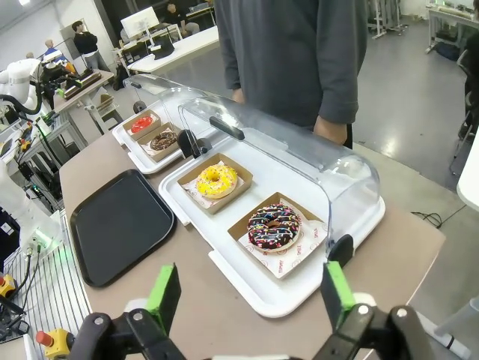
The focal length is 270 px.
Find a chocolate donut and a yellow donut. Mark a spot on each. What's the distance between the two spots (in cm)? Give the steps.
Chocolate donut: pixel (273, 226), depth ≈ 45.6 cm
Yellow donut: pixel (217, 180), depth ≈ 60.3 cm
Difference across the image ≈ 13.5 cm
Depth difference = 60.3 - 45.6 = 14.7 cm
Distance = √(difference across the image² + depth difference²) = √(13.5² + 14.7²) = 20.0 cm
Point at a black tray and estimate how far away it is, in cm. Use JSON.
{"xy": [123, 221], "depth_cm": 63.3}
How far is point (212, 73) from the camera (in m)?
3.293
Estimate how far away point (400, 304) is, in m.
0.335
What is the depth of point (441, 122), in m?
1.703
